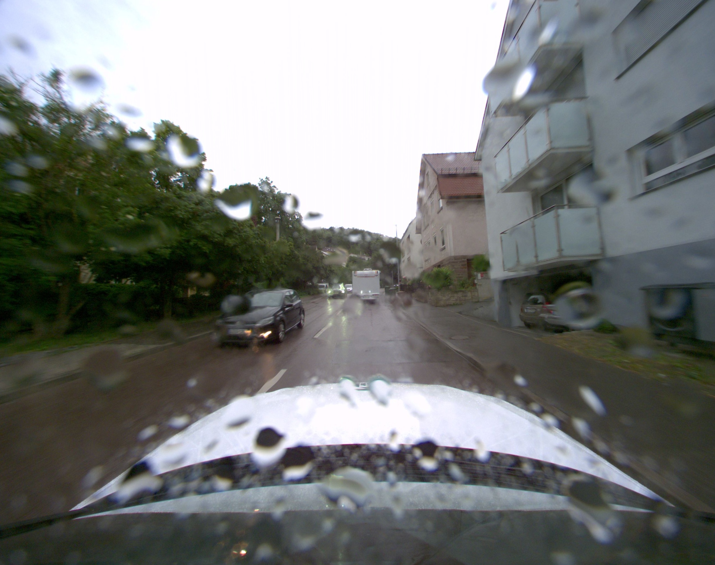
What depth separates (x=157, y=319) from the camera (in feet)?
48.9

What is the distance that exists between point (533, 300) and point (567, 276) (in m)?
3.47

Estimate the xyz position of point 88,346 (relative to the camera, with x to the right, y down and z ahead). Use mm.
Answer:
(-6936, 1626, 6769)

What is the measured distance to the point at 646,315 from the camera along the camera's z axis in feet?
15.9

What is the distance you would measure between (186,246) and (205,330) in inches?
123

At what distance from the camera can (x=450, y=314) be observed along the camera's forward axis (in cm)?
1152

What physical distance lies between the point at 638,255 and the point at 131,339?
503 inches

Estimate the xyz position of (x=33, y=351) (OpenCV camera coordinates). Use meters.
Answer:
(-7.46, 1.59, 6.07)

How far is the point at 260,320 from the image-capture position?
7311 millimetres

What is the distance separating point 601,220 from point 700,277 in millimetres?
2330

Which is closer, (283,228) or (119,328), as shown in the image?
(119,328)

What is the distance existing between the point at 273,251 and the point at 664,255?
17.1 meters

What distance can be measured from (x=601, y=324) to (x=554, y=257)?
1.83 m

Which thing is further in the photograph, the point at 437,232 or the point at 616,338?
the point at 437,232

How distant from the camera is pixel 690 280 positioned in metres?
4.85

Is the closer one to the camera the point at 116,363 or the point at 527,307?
the point at 116,363

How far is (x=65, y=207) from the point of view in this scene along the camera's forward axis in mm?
8523

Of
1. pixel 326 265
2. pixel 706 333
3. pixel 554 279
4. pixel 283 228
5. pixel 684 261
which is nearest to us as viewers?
pixel 706 333

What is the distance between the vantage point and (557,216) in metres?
6.61

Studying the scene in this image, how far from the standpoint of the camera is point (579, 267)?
7.78 meters

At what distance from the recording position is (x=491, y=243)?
40.6 feet

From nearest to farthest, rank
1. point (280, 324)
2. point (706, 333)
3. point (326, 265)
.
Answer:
point (706, 333) → point (280, 324) → point (326, 265)

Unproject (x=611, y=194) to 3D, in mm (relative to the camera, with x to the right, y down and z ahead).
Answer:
(5884, -2003, 6316)
